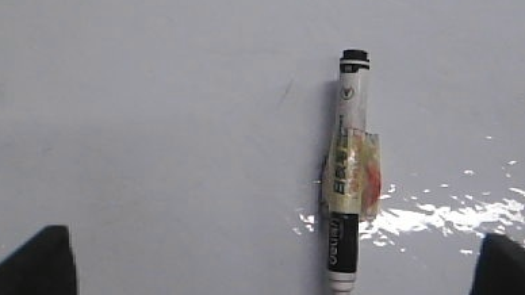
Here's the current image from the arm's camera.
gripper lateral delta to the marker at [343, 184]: right 3.6cm
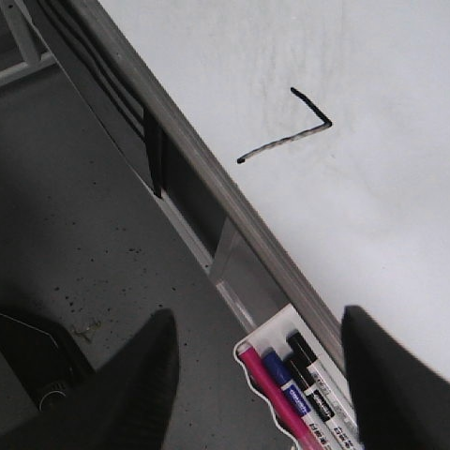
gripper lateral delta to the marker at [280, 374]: right 1.9cm
